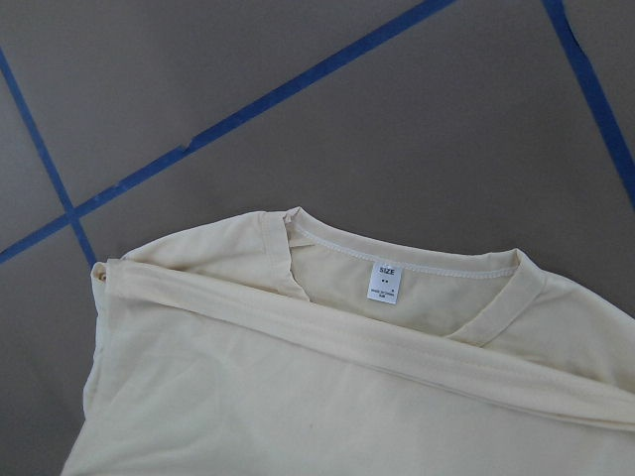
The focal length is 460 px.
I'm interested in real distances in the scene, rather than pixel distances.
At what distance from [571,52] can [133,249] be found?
13.34 inches

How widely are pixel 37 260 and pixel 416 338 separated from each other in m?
0.337

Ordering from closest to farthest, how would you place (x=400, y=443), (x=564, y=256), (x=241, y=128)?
(x=564, y=256), (x=400, y=443), (x=241, y=128)

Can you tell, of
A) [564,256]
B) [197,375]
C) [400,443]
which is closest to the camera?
[564,256]

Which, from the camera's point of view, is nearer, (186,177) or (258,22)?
(258,22)

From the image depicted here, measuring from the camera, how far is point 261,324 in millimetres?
336

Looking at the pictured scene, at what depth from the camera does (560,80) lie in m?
0.275

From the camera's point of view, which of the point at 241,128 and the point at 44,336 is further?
the point at 44,336

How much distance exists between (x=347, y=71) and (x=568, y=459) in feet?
0.926

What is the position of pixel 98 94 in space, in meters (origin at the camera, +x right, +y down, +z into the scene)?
(-0.177, -0.114, 0.369)

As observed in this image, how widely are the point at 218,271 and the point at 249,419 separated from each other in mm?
115

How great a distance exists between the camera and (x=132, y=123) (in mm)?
361

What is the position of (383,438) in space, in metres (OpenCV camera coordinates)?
(0.044, 0.138, 0.313)

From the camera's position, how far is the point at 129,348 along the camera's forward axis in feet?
1.225

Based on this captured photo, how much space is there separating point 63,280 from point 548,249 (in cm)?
38.7

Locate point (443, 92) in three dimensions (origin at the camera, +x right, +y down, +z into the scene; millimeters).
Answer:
(80, -93, 296)

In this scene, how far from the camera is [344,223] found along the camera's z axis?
32.4 centimetres

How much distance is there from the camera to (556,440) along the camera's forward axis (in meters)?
0.280

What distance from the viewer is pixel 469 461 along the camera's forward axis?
0.296 meters

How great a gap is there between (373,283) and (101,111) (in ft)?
0.841

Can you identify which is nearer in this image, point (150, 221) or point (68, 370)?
point (150, 221)

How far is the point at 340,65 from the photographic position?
312 millimetres

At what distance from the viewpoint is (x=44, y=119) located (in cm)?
39.0
